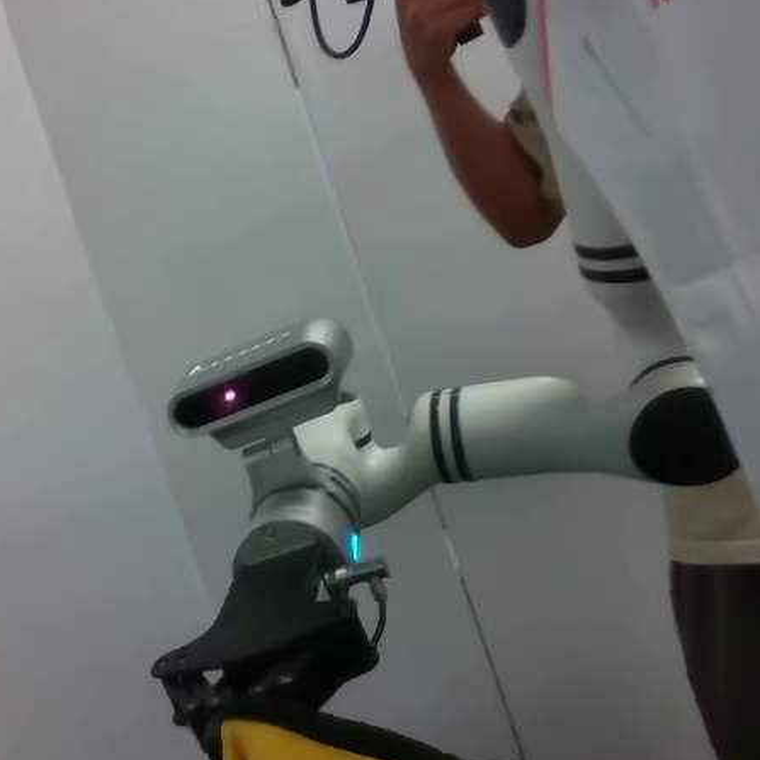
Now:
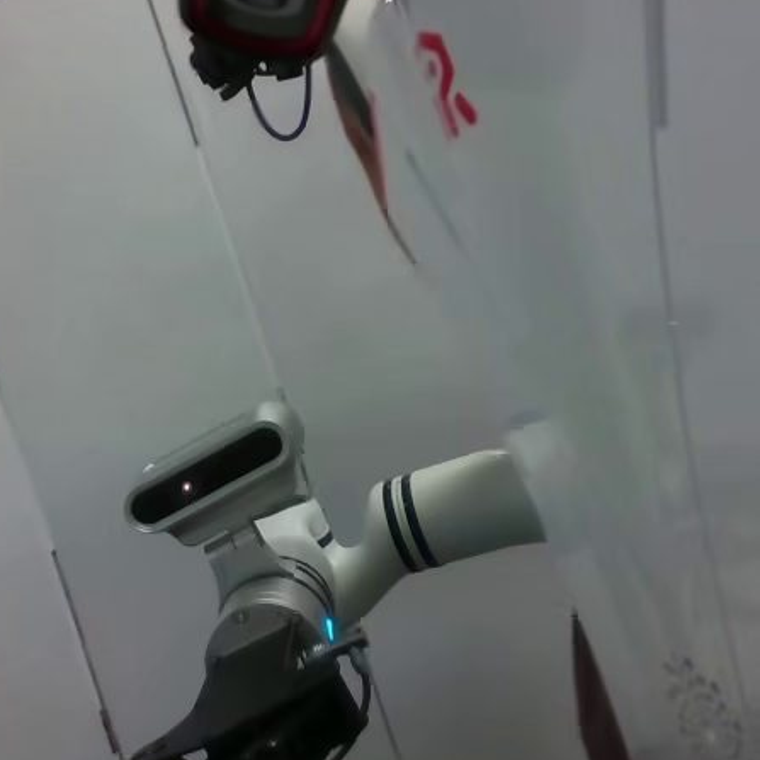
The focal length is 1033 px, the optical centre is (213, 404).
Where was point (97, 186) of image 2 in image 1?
[198, 130]
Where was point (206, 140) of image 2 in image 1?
[307, 82]
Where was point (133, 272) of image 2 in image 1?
[233, 216]
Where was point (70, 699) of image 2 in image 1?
[188, 625]
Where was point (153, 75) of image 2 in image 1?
[253, 16]
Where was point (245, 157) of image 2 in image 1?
[346, 96]
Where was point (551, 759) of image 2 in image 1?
[660, 702]
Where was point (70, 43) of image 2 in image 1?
out of view
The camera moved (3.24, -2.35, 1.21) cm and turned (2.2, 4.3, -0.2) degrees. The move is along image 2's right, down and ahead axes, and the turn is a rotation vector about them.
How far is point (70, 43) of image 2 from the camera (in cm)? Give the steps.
Match in image 1: out of view, so can't triangulate
Depth ≈ 150.3 cm
